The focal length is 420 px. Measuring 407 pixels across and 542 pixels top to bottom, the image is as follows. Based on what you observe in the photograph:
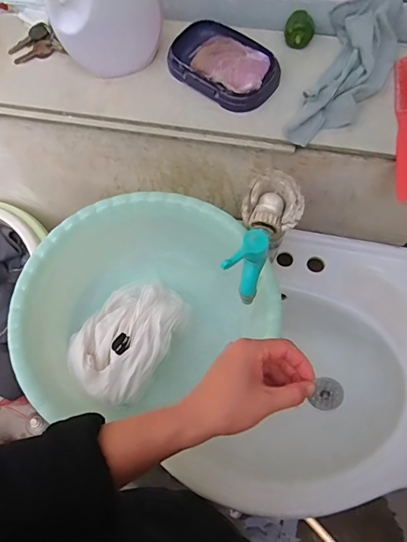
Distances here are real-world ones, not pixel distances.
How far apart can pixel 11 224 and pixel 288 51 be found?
55.3 centimetres

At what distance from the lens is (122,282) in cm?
66.3

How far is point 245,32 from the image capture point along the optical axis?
0.573 meters

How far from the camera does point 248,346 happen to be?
0.372 m

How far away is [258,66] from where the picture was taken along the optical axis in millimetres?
522

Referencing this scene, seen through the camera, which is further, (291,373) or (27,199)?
(27,199)

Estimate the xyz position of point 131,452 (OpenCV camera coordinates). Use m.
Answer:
(-0.057, 0.144, 0.332)

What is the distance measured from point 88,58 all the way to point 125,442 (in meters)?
0.451

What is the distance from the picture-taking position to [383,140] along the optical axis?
0.513 m

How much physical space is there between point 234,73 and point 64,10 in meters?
0.210

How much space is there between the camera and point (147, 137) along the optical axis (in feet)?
1.864

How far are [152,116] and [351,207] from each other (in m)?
0.318

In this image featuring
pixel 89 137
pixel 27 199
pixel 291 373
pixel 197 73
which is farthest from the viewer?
pixel 27 199

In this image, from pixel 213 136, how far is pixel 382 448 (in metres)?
0.481

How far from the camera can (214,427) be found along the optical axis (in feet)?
1.129

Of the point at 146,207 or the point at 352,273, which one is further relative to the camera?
the point at 352,273

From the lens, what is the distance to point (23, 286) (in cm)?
55.5

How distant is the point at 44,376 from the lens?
0.523 m

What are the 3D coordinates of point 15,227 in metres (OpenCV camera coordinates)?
(-0.346, -0.080, 0.771)

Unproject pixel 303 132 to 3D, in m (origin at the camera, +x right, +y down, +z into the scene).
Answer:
(0.122, -0.169, 0.511)

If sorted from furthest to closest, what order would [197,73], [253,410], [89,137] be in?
[89,137], [197,73], [253,410]

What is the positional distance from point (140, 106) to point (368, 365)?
0.495 meters
